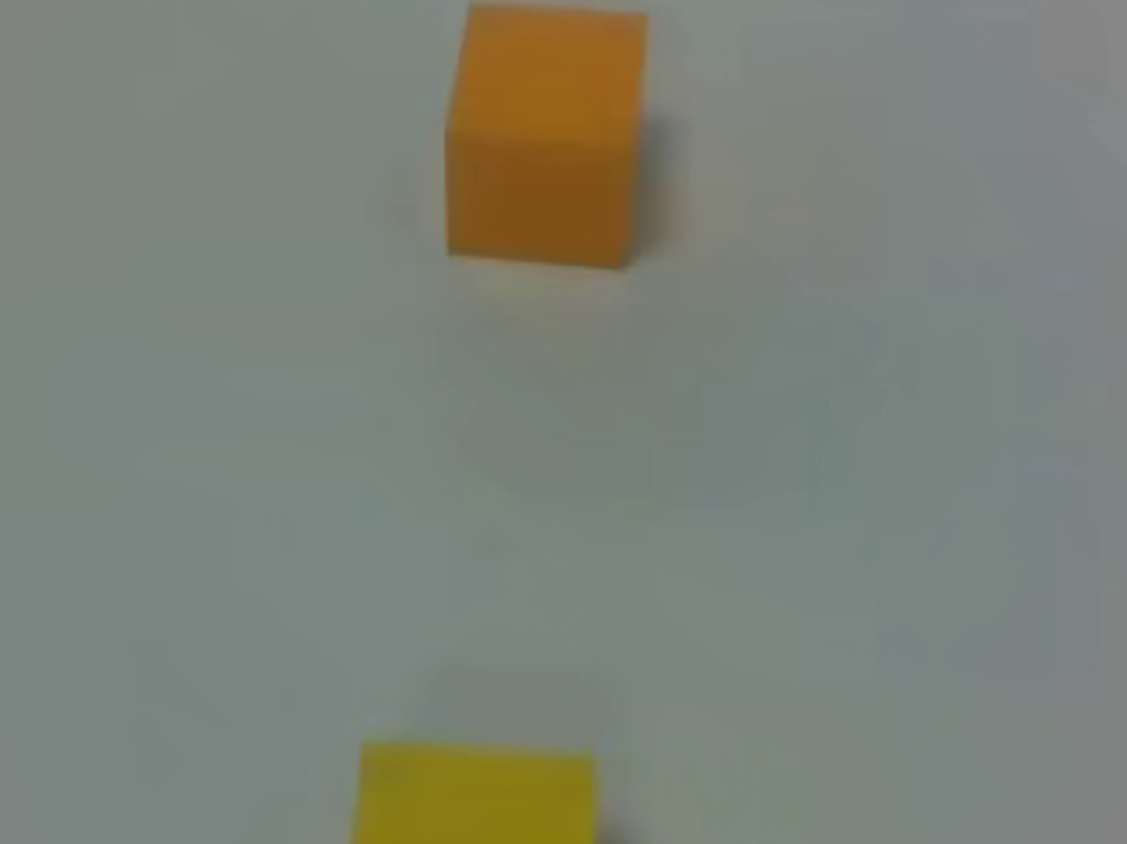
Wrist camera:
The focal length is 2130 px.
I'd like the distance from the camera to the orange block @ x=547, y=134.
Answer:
approximately 37.0 cm
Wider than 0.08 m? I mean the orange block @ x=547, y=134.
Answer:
no
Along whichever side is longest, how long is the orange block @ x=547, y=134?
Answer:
approximately 4.6 cm
